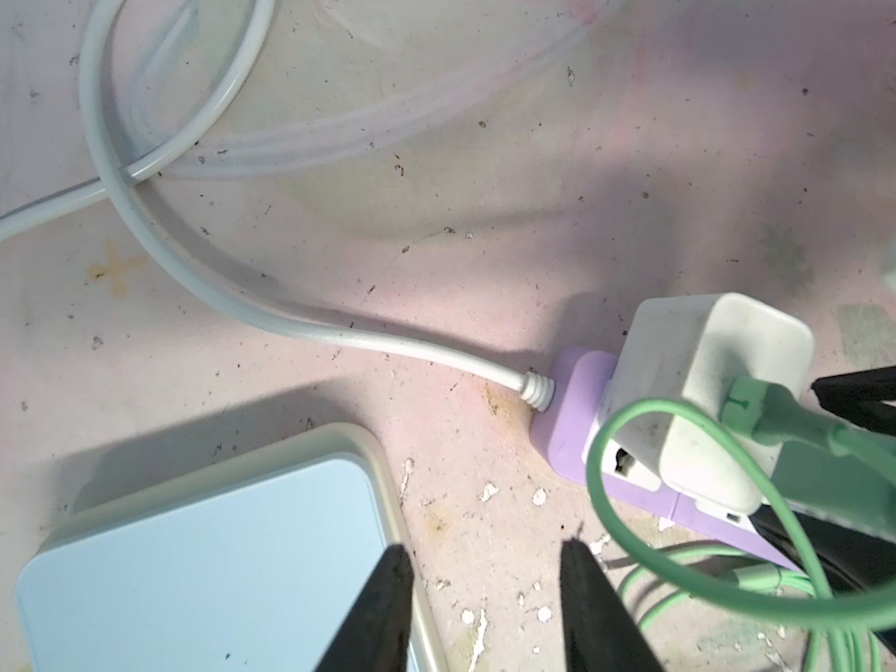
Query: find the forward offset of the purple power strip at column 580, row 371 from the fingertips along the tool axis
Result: That'd be 9.2 centimeters.
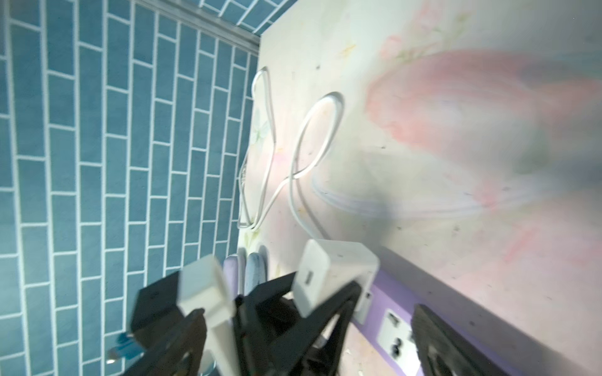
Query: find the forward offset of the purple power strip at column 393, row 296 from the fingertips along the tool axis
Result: That'd be 6.1 centimeters.
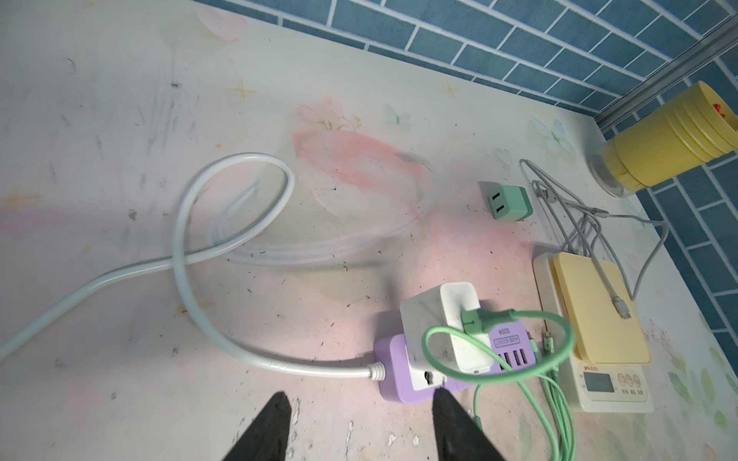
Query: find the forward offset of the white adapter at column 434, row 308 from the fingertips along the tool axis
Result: That'd be 7.7 centimeters.
